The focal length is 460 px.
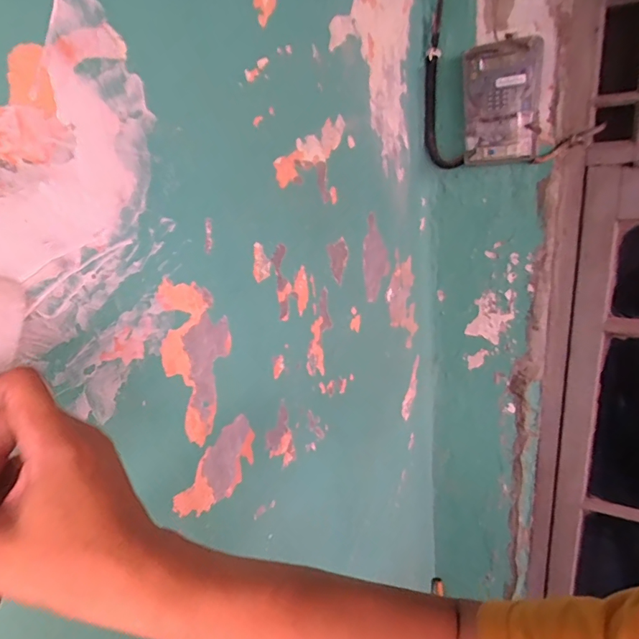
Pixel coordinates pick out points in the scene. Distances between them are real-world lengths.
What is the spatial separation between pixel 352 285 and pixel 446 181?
393 mm

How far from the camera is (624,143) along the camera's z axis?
82.1 cm

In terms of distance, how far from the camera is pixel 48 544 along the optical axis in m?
0.215

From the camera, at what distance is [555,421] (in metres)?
1.050

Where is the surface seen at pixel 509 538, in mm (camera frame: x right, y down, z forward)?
(498, 573, 1198)

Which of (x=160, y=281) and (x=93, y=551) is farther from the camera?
(x=160, y=281)

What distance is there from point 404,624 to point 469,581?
47.56 inches

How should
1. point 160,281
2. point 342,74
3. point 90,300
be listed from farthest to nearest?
point 342,74
point 160,281
point 90,300

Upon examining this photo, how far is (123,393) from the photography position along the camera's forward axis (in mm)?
410

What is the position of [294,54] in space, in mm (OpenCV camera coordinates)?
(-32, -328, 567)

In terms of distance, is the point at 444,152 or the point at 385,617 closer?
the point at 385,617

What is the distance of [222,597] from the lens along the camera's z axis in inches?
9.92

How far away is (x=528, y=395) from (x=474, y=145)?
1.871 ft

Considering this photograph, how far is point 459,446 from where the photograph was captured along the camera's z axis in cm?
118.9

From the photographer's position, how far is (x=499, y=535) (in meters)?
1.209

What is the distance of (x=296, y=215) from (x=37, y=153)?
0.322 m

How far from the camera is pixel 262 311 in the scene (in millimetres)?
577

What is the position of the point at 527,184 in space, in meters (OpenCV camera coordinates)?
(0.411, -0.266, 0.905)

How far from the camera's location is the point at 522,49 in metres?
0.783

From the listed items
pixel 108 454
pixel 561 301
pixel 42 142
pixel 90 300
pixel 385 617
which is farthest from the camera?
pixel 561 301

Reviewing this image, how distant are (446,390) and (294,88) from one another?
0.829 m

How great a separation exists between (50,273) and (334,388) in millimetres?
489

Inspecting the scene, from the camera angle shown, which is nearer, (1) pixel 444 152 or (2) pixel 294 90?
(2) pixel 294 90
